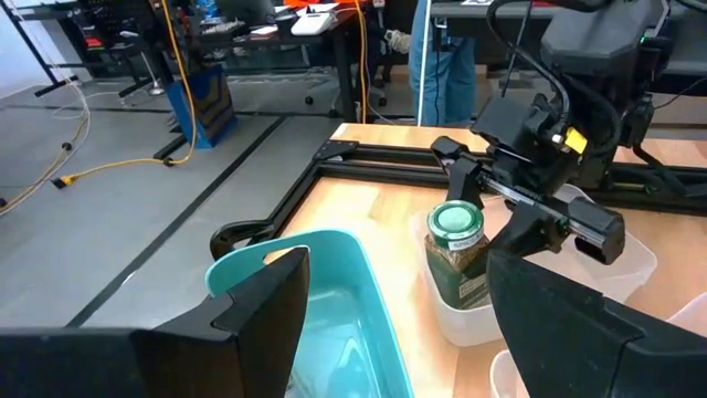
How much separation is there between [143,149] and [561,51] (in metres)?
2.944

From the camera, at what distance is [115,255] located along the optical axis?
176.5 centimetres

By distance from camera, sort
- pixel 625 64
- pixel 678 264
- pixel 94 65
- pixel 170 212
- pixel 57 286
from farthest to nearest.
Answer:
pixel 94 65 > pixel 170 212 > pixel 57 286 > pixel 678 264 > pixel 625 64

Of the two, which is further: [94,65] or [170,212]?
[94,65]

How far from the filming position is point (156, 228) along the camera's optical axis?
188.8 cm

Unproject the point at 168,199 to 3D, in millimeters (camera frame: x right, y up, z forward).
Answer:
(-1104, 18, 2088)

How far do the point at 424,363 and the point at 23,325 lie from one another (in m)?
1.928

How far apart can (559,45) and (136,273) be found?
1.879 m

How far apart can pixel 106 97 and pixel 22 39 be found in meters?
0.931

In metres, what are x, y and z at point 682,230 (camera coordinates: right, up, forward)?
(0.359, -0.031, 0.390)

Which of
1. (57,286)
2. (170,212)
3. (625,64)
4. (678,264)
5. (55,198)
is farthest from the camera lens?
(55,198)

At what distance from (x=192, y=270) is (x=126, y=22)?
130.2cm

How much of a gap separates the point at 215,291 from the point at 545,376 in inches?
12.06

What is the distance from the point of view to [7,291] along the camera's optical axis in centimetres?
167.0

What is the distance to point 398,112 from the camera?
2294 millimetres

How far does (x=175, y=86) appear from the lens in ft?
7.435

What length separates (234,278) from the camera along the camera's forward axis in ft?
1.126

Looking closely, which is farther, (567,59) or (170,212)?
(170,212)

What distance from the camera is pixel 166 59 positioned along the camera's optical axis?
90.37 inches

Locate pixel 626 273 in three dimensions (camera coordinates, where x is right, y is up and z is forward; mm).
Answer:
(242, -64, 316)

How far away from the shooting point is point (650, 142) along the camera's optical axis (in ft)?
1.712

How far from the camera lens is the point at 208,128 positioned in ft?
8.131

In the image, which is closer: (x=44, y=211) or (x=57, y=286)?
(x=57, y=286)
